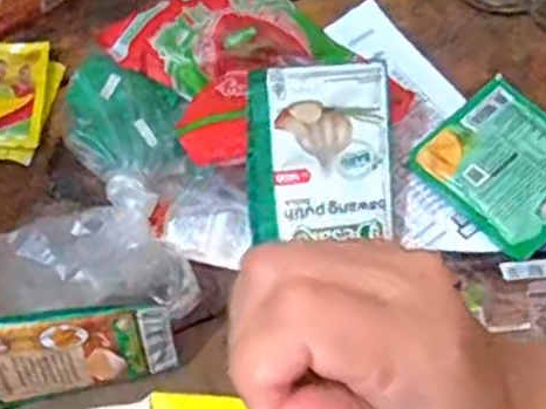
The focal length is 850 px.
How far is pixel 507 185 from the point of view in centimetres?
41.7

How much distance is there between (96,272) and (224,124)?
8.7 cm

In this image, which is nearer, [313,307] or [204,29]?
[313,307]

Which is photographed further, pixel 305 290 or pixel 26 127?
pixel 26 127

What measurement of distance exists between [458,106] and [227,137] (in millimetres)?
132

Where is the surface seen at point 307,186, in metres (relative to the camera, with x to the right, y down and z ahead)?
(0.015, -0.008, 0.375)

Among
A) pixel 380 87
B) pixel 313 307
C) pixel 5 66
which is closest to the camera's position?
pixel 313 307

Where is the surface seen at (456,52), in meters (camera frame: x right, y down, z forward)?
(0.098, -0.081, 0.465)

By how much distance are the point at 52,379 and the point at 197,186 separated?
0.363 ft

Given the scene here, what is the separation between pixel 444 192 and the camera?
416 millimetres

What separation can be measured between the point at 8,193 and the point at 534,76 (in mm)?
277

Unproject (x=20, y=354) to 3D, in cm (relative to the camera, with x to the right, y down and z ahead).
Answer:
(-10.0, 5.9, 33.2)

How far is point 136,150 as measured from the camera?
391 millimetres

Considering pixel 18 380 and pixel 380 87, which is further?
pixel 380 87

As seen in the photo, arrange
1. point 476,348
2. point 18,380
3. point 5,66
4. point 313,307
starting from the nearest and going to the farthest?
point 313,307 → point 476,348 → point 18,380 → point 5,66

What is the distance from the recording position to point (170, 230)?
0.392m

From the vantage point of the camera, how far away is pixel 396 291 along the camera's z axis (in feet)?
0.718

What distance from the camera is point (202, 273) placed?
0.389 metres

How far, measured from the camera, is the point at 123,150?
38.6cm

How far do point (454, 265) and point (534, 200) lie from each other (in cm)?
5.2

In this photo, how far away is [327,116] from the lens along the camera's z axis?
1.235 feet

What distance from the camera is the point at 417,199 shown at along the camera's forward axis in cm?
41.6
